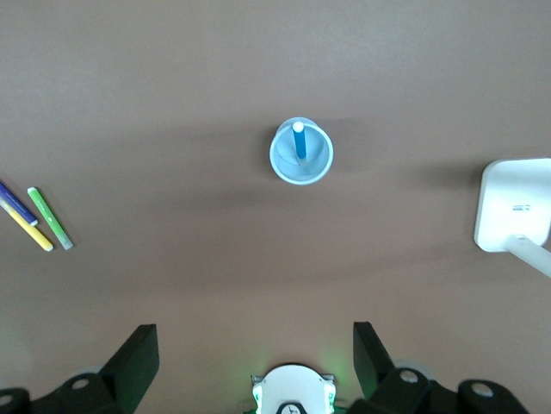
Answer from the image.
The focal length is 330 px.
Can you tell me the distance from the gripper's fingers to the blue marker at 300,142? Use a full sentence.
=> The gap from the gripper tips to the blue marker at 300,142 is around 36.1cm.
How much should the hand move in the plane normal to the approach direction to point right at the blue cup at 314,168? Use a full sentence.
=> The sideways and vertical offset from the gripper's axis to the blue cup at 314,168 is 7.3cm to the right and 8.0cm up.
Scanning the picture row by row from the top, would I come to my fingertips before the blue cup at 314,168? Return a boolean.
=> False.
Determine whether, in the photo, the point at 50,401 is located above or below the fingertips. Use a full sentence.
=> In the photo, the point at 50,401 is below the fingertips.
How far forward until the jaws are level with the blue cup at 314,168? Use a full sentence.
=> In the gripper's forward direction, the gap from the tips to the blue cup at 314,168 measures 37.3cm.
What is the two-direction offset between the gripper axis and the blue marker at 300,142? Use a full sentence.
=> In the gripper's own frame, pointing the fingers straight at the blue marker at 300,142 calls for a shift of 4.8cm to the right and 11.7cm up.
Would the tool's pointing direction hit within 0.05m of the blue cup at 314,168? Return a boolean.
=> False
